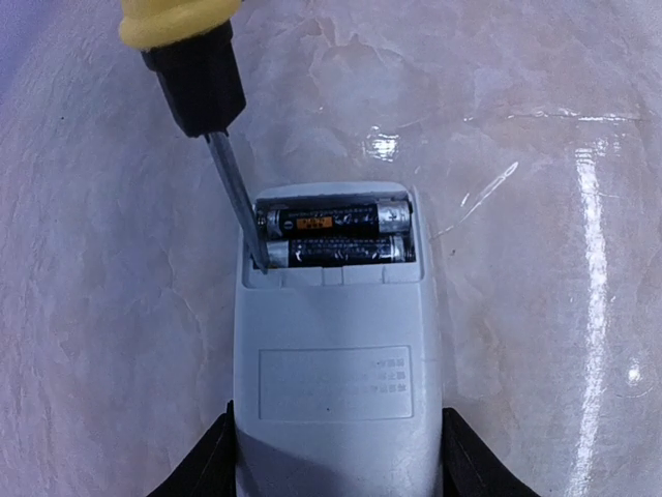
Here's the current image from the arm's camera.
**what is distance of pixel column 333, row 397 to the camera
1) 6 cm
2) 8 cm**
2

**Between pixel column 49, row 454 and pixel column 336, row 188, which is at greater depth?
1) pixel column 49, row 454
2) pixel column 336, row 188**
1

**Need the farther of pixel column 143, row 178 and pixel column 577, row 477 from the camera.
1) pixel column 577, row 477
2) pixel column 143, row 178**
2

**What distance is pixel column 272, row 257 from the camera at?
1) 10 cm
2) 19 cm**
1

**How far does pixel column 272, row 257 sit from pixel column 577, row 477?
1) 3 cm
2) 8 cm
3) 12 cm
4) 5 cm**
3

